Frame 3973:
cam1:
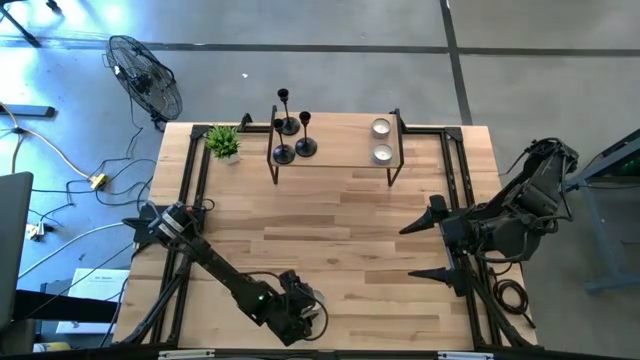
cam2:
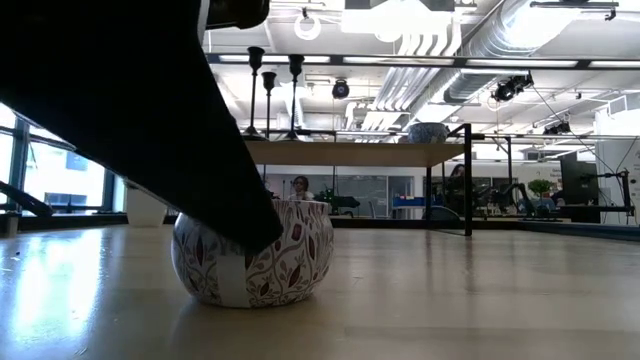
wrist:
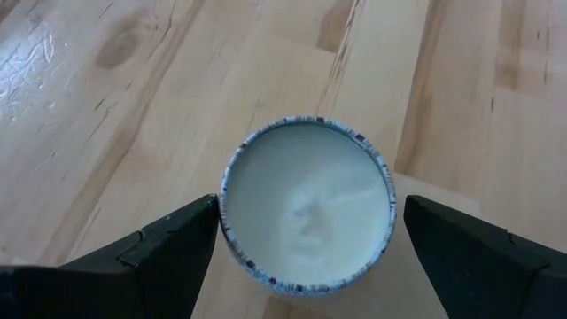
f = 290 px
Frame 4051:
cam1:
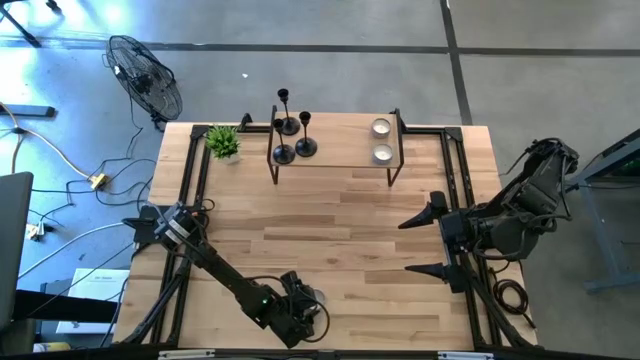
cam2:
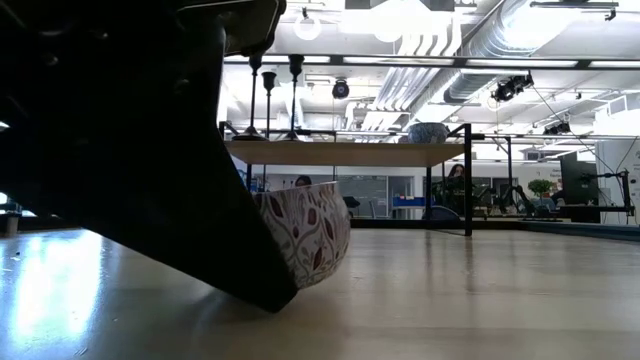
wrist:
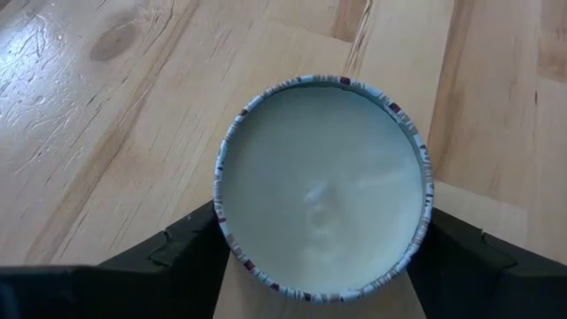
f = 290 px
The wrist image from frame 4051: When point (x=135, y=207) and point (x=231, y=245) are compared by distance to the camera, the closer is point (x=231, y=245).
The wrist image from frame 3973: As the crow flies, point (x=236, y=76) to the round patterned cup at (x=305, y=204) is eight centimetres.
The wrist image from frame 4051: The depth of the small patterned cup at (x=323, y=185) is nine centimetres.
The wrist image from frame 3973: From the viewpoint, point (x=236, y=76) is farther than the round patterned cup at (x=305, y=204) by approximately five centimetres.
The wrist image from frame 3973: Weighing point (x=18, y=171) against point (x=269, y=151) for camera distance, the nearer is point (x=269, y=151).
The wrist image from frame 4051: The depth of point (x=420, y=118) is thirteen centimetres.
